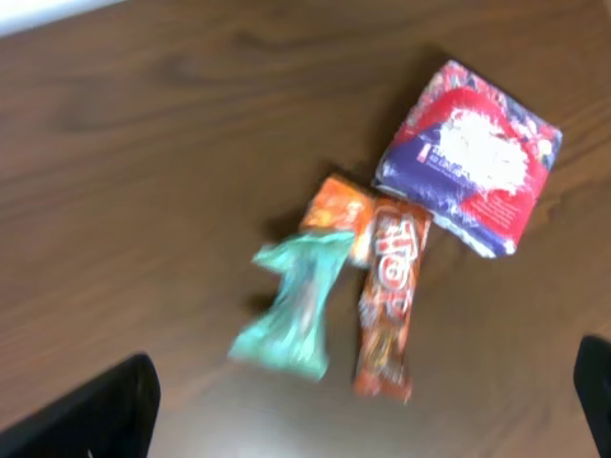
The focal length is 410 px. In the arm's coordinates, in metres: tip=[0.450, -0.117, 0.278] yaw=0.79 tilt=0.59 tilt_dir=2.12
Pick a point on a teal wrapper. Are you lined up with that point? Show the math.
Teal wrapper: pixel (290, 312)
Spot straight below the gripper: (309, 312)
Offset right in the image ≈ -0.015 m
Offset up in the image ≈ 0.001 m
Image right, in the arm's axes = (cos(yaw), sin(yaw)) = (cos(0.79), sin(0.79)) = (0.704, 0.710)
Image up, in the arm's axes = (-sin(yaw), cos(yaw)) = (-0.710, 0.704)
Move = offset right × image right + offset up × image up = -0.015 × (0.704, 0.710) + 0.001 × (-0.710, 0.704) = (-0.011, -0.010) m
Goal = tip + move = (0.450, -0.117) + (-0.011, -0.010) = (0.439, -0.127) m
Distance to move = √((-0.011)² + (-0.010)²) = 0.015 m
Lined up (within 0.02 m)? 0.015 < 0.02, so yes
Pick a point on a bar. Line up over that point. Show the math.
Bar: pixel (386, 305)
Spot straight below the gripper: (309, 312)
Offset right in the image ≈ 0.066 m
Offset up in the image ≈ 0.005 m
Image right, in the arm's axes = (cos(yaw), sin(yaw)) = (cos(0.79), sin(0.79)) = (0.704, 0.710)
Image up, in the arm's axes = (-sin(yaw), cos(yaw)) = (-0.710, 0.704)
Move = offset right × image right + offset up × image up = 0.066 × (0.704, 0.710) + 0.005 × (-0.710, 0.704) = (0.043, 0.050) m
Goal = tip + move = (0.450, -0.117) + (0.043, 0.050) = (0.493, -0.067) m
Distance to move = √(0.043² + 0.050²) = 0.066 m
Already lined up (within 0.02 m)? 0.066 ≥ 0.02, so no
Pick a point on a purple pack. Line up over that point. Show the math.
Purple pack: pixel (469, 160)
Spot straight below the gripper: (309, 312)
Offset right in the image ≈ 0.128 m
Offset up in the image ≈ 0.125 m
Image right, in the arm's axes = (cos(yaw), sin(yaw)) = (cos(0.79), sin(0.79)) = (0.704, 0.710)
Image up, in the arm's axes = (-sin(yaw), cos(yaw)) = (-0.710, 0.704)
Move = offset right × image right + offset up × image up = 0.128 × (0.704, 0.710) + 0.125 × (-0.710, 0.704) = (0.001, 0.179) m
Goal = tip + move = (0.450, -0.117) + (0.001, 0.179) = (0.451, 0.062) m
Distance to move = √(0.001² + 0.179²) = 0.179 m
Already lined up (within 0.02 m)? 0.179 ≥ 0.02, so no
